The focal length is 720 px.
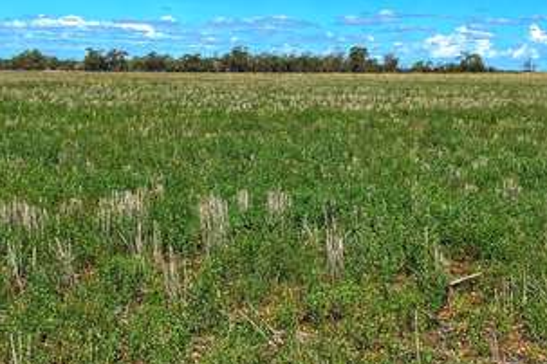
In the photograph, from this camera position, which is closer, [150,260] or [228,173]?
[150,260]

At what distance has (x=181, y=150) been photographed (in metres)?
14.8

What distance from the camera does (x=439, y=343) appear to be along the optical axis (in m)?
5.67

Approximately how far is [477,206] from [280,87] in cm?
4584

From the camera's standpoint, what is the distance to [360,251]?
7.53 metres

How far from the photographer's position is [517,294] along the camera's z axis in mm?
6475

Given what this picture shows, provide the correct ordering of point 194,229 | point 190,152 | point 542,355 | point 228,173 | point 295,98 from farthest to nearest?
point 295,98, point 190,152, point 228,173, point 194,229, point 542,355

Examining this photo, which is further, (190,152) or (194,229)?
(190,152)

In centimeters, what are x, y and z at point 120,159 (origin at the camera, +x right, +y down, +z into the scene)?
(-290, -45, 1370)

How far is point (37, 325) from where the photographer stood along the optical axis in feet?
18.6

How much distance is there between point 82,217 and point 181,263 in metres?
2.24

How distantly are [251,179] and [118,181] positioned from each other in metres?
2.06

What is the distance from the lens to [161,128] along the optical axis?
62.4 feet

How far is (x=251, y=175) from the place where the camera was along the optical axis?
38.6ft

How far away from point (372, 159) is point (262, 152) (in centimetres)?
223

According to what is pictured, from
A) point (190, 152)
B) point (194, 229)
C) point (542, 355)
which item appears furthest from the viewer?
point (190, 152)

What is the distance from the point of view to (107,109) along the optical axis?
25518mm

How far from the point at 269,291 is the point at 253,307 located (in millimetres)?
507

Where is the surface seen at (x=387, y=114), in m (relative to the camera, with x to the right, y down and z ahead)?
(3.85, -2.33, 24.47)

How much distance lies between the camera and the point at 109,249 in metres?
7.76

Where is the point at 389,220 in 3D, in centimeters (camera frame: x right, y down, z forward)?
(134, 44, 850)

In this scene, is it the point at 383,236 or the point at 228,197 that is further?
the point at 228,197

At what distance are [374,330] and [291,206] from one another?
367cm
